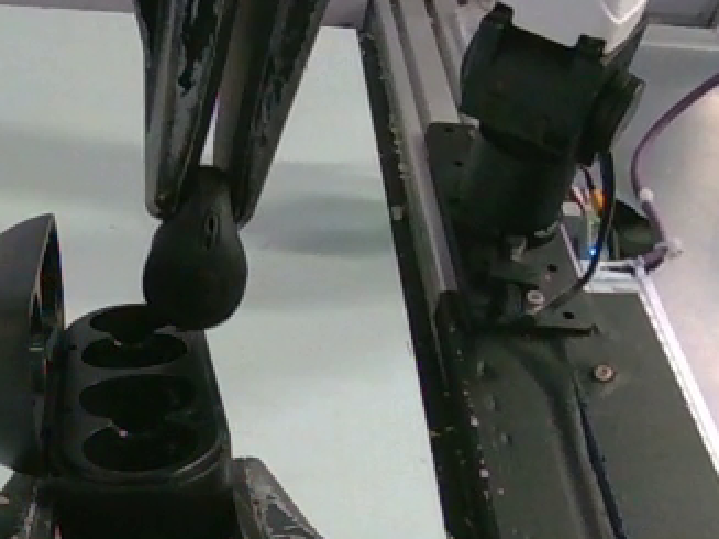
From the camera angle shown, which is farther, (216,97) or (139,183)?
(139,183)

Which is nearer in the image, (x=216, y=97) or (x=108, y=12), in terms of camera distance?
(x=216, y=97)

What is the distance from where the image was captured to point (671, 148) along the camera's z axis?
29.34 inches

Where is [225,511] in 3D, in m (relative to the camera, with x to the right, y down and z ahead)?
(-0.017, 0.031, 0.120)

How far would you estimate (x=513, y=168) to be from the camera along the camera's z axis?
57.6 cm

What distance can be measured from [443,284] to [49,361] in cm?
45.8

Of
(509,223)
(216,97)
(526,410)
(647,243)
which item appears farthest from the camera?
(647,243)

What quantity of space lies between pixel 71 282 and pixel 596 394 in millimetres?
293

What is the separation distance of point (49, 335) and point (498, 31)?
434 mm

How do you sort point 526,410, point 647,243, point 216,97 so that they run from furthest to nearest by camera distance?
point 647,243 → point 526,410 → point 216,97

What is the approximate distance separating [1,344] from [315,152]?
0.560m

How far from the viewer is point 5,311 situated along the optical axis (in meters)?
0.117

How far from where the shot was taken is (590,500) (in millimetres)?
477

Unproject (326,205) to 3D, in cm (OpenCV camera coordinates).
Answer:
(-2.4, -4.0, 62.3)

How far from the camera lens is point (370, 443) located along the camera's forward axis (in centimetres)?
48.2

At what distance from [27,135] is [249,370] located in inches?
9.94

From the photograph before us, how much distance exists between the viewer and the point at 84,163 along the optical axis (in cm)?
61.3

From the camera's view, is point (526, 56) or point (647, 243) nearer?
point (526, 56)

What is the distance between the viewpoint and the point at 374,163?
2.200 feet

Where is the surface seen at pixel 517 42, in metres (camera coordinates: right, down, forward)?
(0.077, -0.115, 0.525)

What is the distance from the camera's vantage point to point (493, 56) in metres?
0.533

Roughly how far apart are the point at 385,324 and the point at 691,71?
425 millimetres

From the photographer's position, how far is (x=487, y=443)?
0.492 metres
